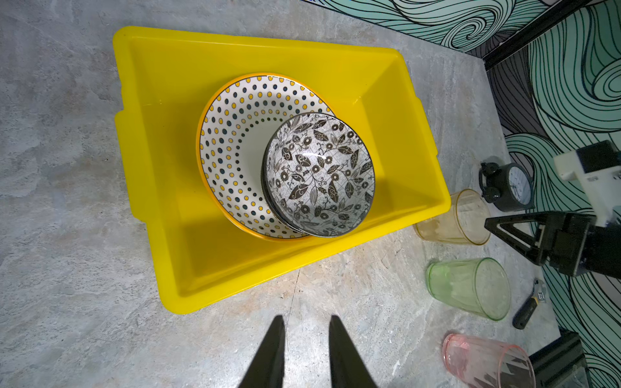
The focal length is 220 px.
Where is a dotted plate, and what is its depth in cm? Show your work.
Position in the image: (257, 101)
Endpoints: (242, 229), (275, 74)
Size in pixels = √((275 − 242)² + (229 − 74)²) = 158 px
Actual size ≈ 19.1 cm
Depth = focal length × actual size ÷ size in pixels = 220 × 19.1 ÷ 158 = 26.6 cm
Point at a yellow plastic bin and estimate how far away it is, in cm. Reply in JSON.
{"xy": [212, 260], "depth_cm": 26.7}
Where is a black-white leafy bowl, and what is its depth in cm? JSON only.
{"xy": [318, 173], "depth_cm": 26.2}
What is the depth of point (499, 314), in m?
0.319
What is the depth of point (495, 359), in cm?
30.7
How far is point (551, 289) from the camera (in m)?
0.555
